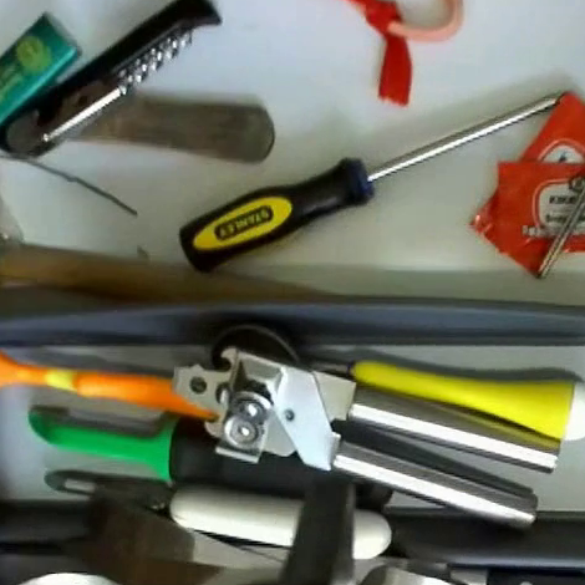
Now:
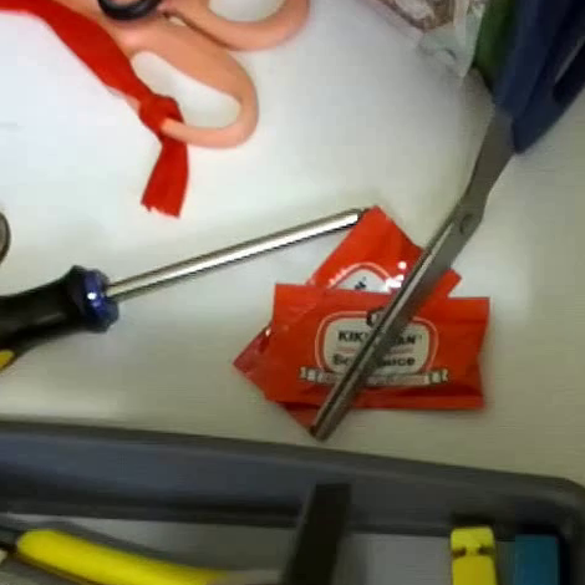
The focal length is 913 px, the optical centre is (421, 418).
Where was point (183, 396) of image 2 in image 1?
[430, 252]
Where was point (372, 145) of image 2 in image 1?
[561, 31]
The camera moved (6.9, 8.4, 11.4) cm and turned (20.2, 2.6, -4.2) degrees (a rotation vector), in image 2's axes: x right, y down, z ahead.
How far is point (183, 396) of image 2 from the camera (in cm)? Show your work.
In image 1: (430, 252)
Lens distortion: small
Corrected for the turn = (430, 252) rotated by (-20.2, -2.6, 4.2) degrees = (388, 577)
Shift in x = 388 - 183 = 205 px
Pixels from centre = 388 - 421 = -33 px
Depth = (focal length * move right - pixels from centre * move ahead) / shift = (913 * 6.9 - (-33) * 11.4) / 205 = (6299.7 - (-376.2)) / 205 = 6675.9 / 205 = 32.6 cm
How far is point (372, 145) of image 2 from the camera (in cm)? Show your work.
In image 1: (561, 31)
Lens distortion: small
Corrected for the turn = (561, 31) rotated by (-20.2, -2.6, 4.2) degrees = (524, 383)
Shift in y = 383 - 145 = 238 px
Pixels from centre = 383 - 418 = -35 px
Depth = (focal length * move down - pixels from centre * move ahead) / shift = (913 * 8.4 - (-35) * 11.4) / 238 = (7669.2 - (-399)) / 238 = 8068.2 / 238 = 33.9 cm
